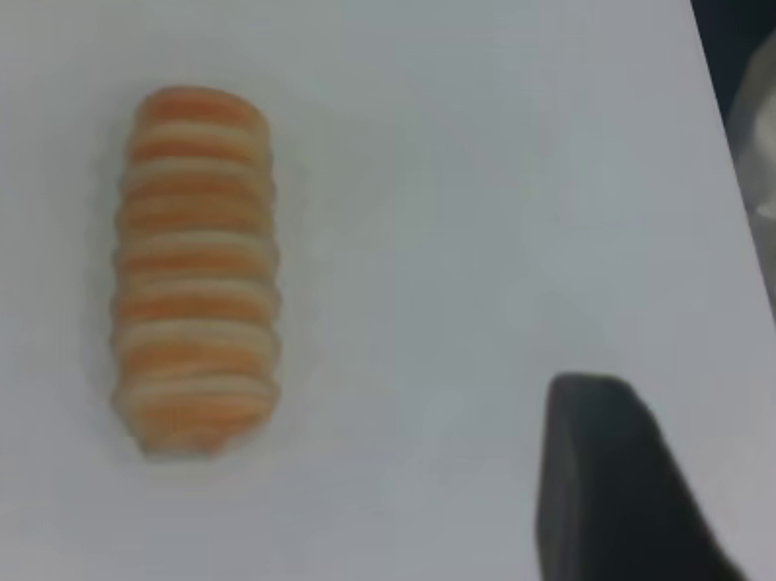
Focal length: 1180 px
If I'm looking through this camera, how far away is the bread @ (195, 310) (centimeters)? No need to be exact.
around 42 centimeters
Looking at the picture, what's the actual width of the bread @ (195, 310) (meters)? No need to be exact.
around 0.06 meters
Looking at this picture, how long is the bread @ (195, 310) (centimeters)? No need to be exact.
around 14 centimeters
